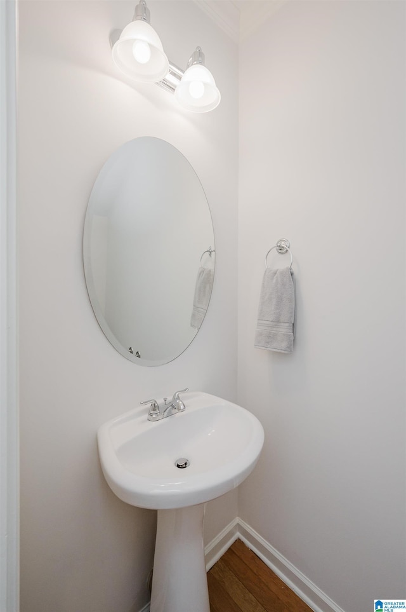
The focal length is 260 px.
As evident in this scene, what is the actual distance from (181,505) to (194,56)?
1515 millimetres

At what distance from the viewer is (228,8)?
1306 millimetres

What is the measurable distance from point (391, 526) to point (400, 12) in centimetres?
175

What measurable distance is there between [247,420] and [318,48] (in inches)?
61.1

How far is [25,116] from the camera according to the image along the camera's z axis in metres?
0.74

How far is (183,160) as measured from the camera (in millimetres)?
1145

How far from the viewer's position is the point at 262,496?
52.9 inches

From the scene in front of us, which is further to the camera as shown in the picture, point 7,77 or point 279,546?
point 279,546

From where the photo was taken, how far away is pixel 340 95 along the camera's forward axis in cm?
102

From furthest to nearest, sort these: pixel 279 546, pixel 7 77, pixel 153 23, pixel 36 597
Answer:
pixel 279 546 > pixel 153 23 > pixel 36 597 > pixel 7 77

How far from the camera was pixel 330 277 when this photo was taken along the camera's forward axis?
1.07 meters

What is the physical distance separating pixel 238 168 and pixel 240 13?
784mm

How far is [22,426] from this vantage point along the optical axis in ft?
2.46

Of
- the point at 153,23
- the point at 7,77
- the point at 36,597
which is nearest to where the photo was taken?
the point at 7,77

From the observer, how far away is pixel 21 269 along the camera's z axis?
0.74 meters

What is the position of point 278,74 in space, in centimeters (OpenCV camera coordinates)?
(36, -109, 123)

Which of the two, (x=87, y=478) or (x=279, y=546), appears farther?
(x=279, y=546)

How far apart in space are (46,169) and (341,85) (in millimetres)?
1130

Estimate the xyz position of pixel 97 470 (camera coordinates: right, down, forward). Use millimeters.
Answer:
(-368, 573, 909)

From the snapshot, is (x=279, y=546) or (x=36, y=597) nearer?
(x=36, y=597)

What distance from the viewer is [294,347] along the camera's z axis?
3.91 feet

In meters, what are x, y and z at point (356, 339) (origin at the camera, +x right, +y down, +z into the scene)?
(0.59, 0.13, 1.00)

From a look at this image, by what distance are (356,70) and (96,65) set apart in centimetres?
94
